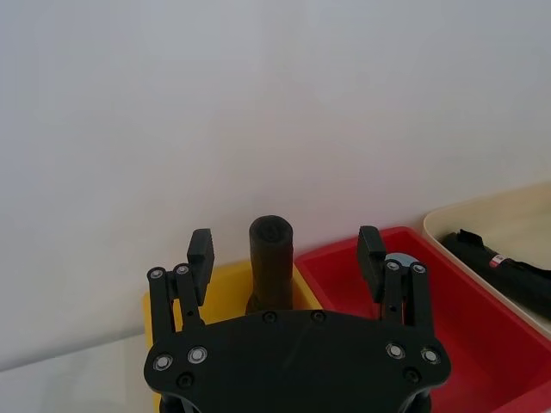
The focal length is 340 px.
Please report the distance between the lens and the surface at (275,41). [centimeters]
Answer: 30.9 centimeters
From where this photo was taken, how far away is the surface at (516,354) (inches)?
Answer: 14.4 inches
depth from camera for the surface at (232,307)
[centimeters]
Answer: 44.3 centimeters
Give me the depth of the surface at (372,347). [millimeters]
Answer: 111 millimeters
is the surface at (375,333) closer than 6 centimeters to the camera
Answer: nope
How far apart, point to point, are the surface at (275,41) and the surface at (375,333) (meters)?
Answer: 0.277 meters
